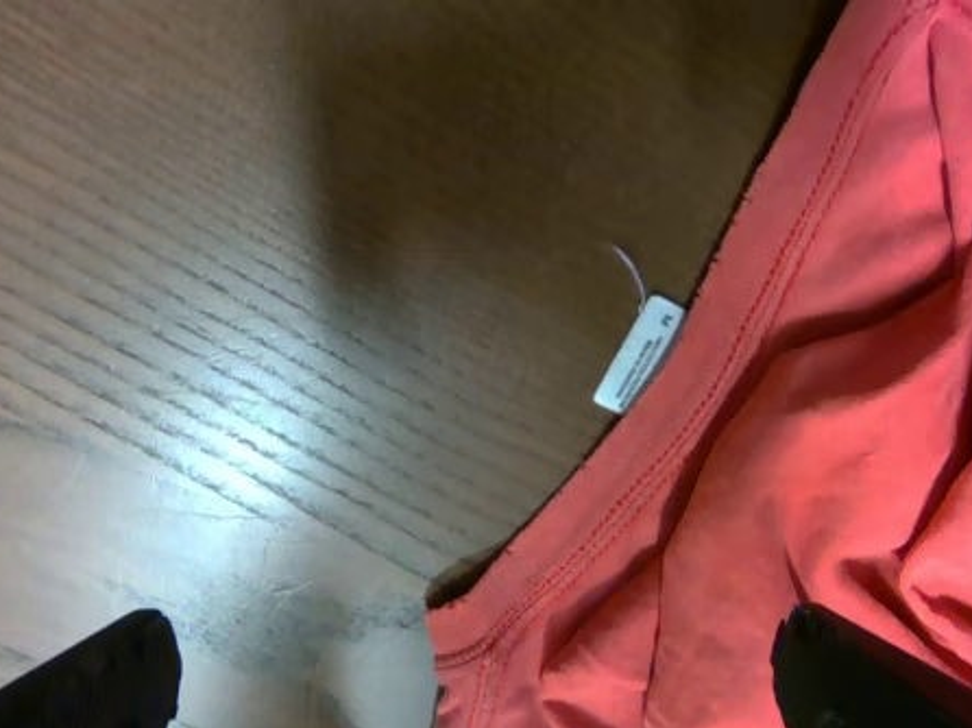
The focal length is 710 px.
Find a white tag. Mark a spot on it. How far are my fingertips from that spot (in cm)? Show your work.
Where the fingertips would meet: pixel (471, 644), depth ≈ 9.5 cm
White tag: pixel (650, 338), depth ≈ 18.5 cm
Forward = object depth - fingertip depth = 18.5 - 9.5 = 9.0 cm
Right of the fingertips ≈ 4.6 cm
Down from the fingertips ≈ -4.8 cm
Distance = sqrt(forward^2 + right^2 + down^2) = sqrt(9.0^2 + 4.6^2 + (-4.8)^2) = 11.2 cm
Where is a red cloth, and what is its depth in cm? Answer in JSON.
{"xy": [877, 456], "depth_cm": 17.1}
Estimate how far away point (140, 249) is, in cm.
16.5
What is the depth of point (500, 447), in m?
0.190
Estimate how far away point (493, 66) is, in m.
0.162
